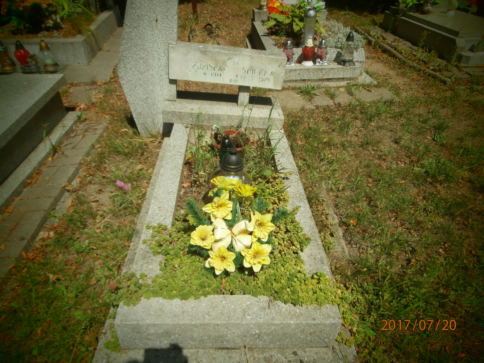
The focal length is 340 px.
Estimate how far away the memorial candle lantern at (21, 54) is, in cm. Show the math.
Edge pixels: (15, 45), (28, 64)
True size ≈ 25.3 cm
Apparent size = √((28 − 15)² + (64 − 45)²) = 23 px
Distance from the camera = focal length × true size / apparent size = 340 × 25.3 / 23 = 374.0 cm
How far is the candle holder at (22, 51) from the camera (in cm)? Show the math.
Edge pixels: (15, 44), (28, 63)
True size ≈ 25.0 cm
Apparent size = √((28 − 15)² + (63 − 44)²) = 23 px
Distance from the camera = focal length × true size / apparent size = 340 × 25.0 / 23 = 369.6 cm
